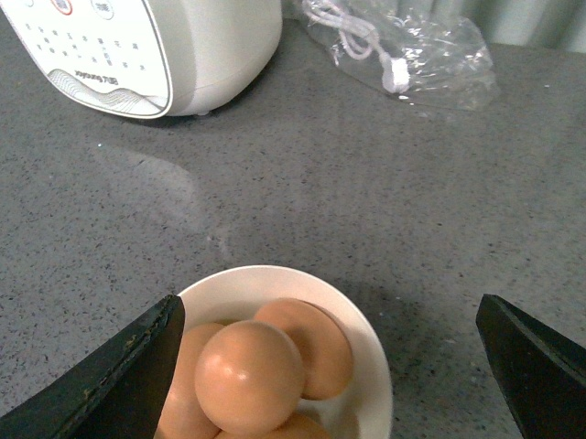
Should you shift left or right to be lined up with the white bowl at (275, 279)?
Left.
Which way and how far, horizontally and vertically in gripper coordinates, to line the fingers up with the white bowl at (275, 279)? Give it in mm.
18 millimetres to the left; 51 millimetres down.
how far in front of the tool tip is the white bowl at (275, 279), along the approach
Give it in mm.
76 millimetres.
